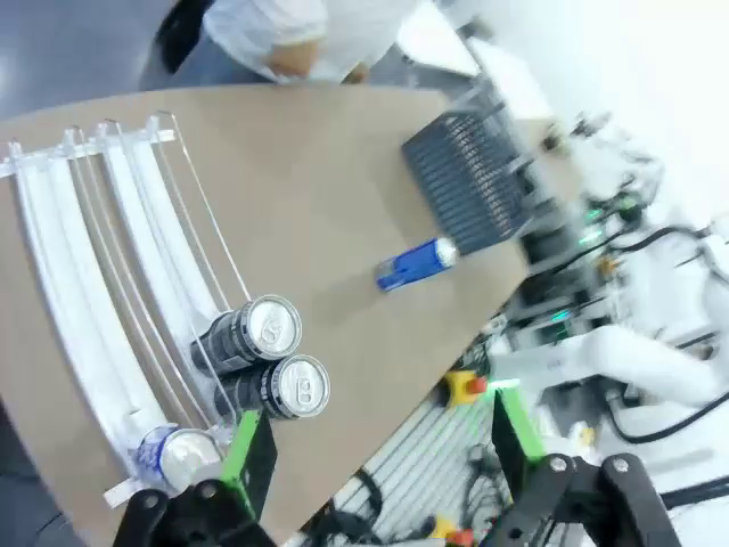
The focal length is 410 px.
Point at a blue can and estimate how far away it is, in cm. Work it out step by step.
Pixel: (436, 255)
Edge pixels: (409, 250), (422, 279)
Size in pixels = √((422 − 409)² + (279 − 250)²) = 32 px
Real size ≈ 5.0 cm
Depth = focal length × real size ÷ size in pixels = 410 × 5.0 ÷ 32 = 64.1 cm
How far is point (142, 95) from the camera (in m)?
0.46
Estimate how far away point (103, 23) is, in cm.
135.7
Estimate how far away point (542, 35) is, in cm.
371.8
